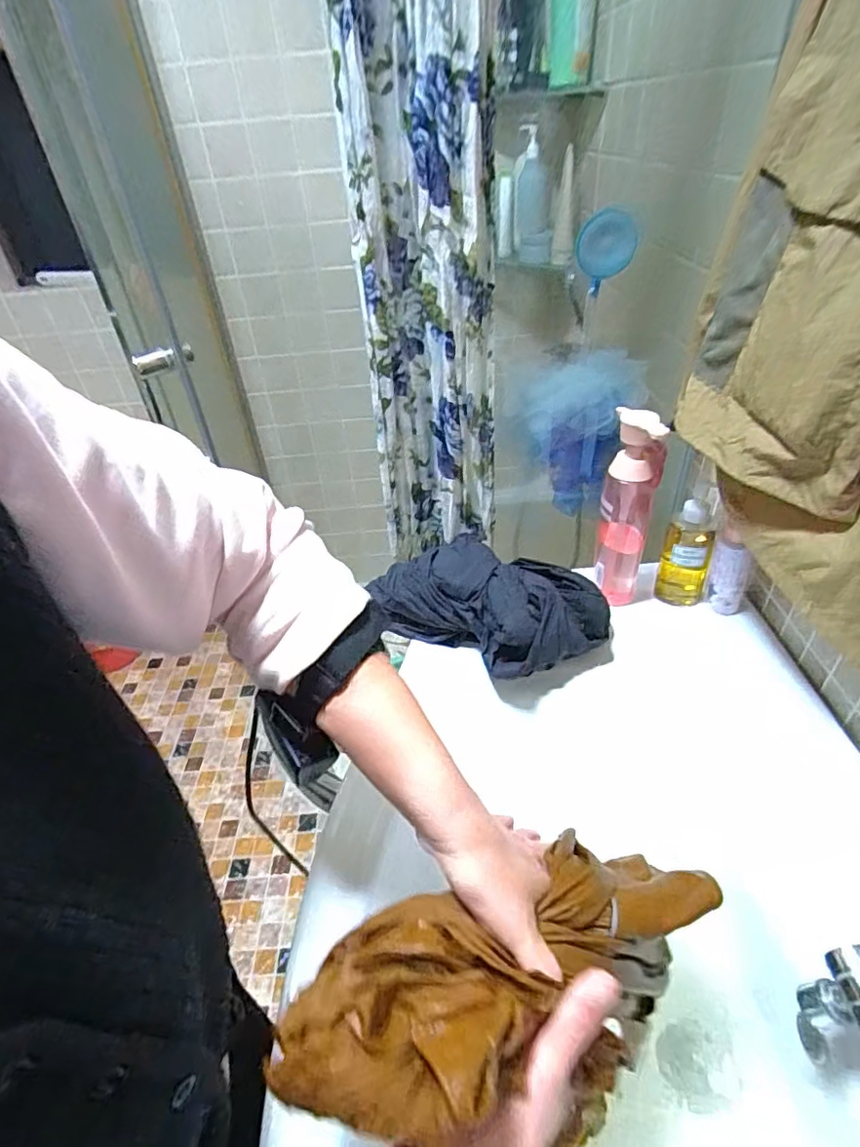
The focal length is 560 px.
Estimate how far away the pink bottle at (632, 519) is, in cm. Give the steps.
Endpoints: (646, 409), (610, 606)
Actual size ≈ 23.1 cm
Size in pixels = √((646 − 610)² + (606 − 409)²) = 200 px
Distance from the camera = focal length × actual size ÷ size in pixels = 560 × 23.1 ÷ 200 = 64.7 cm
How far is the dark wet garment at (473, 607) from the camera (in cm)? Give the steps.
Endpoints: (387, 570), (604, 645)
Actual size ≈ 26.3 cm
Size in pixels = √((604 − 387)² + (645 − 570)²) = 230 px
Distance from the camera = focal length × actual size ÷ size in pixels = 560 × 26.3 ÷ 230 = 64.0 cm
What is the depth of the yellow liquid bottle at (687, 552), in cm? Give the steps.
Endpoints: (697, 498), (675, 605)
Actual size ≈ 13.1 cm
Size in pixels = √((697 − 675)² + (605 − 498)²) = 109 px
Distance from the camera = focal length × actual size ÷ size in pixels = 560 × 13.1 ÷ 109 = 67.3 cm
